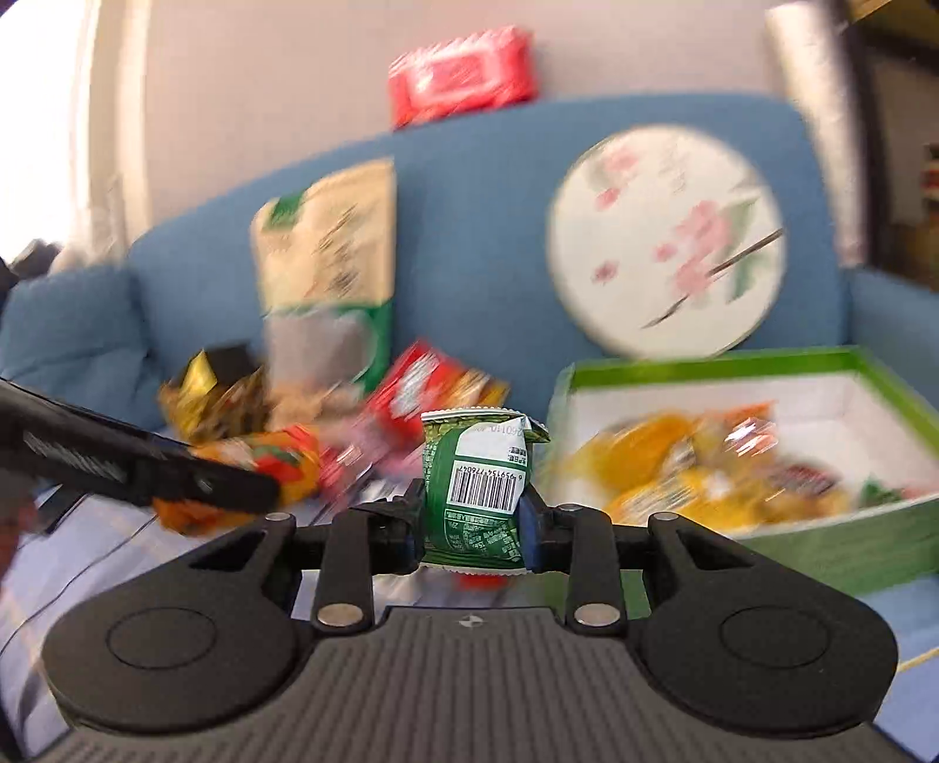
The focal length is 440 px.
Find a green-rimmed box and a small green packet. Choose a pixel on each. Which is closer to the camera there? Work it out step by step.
Green-rimmed box: at (845, 414), depth ≈ 29.3 cm
Small green packet: at (477, 451), depth ≈ 13.3 cm
Compare the depths: 13.3 < 29.3
Closer: small green packet
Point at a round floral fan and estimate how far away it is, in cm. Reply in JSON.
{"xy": [666, 253], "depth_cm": 32.5}
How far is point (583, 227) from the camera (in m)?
0.347
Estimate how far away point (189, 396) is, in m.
0.406
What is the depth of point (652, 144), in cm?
30.1
